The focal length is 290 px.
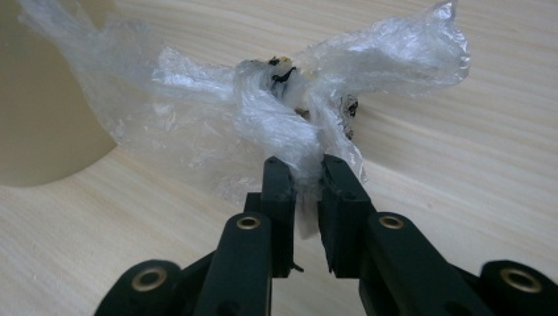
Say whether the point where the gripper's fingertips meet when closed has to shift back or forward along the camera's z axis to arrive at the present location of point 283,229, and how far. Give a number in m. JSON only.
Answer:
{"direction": "back", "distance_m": 0.036}

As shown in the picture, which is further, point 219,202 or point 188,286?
point 219,202

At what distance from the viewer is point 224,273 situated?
0.175ft

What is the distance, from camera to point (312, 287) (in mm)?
138

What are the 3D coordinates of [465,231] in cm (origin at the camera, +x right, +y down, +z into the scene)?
(9.6, 3.8, 14.6)

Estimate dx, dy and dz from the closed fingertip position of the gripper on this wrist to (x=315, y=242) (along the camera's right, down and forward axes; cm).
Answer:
(1.0, 3.7, 3.4)

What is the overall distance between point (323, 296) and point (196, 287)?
3.64 inches

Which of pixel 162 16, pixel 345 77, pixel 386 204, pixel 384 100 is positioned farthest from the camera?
pixel 162 16

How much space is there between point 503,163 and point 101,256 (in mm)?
228

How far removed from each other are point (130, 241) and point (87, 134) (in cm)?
6.8

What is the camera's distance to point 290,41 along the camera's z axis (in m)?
0.22

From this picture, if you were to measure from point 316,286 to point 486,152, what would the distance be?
12.5cm

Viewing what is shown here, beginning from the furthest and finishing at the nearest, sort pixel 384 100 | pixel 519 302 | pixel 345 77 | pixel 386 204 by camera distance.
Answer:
pixel 384 100 > pixel 386 204 > pixel 345 77 > pixel 519 302

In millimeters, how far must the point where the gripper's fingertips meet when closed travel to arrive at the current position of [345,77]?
53

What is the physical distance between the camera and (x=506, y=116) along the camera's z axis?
0.578 feet

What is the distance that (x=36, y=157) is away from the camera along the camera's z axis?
156mm

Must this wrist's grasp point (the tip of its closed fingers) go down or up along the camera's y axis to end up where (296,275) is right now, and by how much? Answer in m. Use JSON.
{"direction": "down", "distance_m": 0.052}

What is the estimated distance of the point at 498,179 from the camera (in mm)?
157

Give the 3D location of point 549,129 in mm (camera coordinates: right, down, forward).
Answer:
(162, -17, 170)

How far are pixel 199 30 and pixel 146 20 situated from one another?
53 millimetres

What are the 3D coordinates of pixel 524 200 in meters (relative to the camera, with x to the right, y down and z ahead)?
(0.131, 0.023, 0.151)

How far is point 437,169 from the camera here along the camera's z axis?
0.16 m

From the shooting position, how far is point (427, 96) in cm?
18.8

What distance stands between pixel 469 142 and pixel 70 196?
0.792 ft

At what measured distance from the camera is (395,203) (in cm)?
15.5

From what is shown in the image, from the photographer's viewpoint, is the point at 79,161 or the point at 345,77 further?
the point at 79,161

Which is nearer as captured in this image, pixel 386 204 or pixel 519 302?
pixel 519 302
